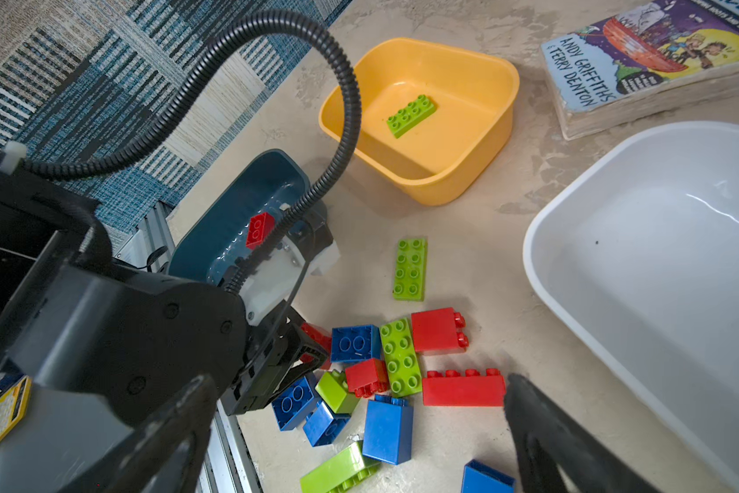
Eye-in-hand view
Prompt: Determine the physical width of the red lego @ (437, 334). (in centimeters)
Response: 4.3 cm

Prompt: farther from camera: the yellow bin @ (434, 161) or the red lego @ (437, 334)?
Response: the yellow bin

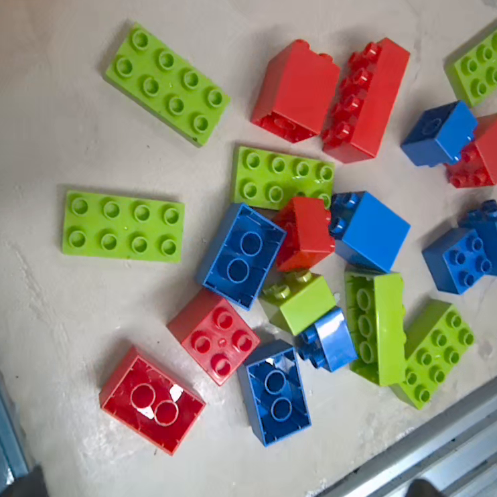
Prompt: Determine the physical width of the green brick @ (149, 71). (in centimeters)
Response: 3.2 cm

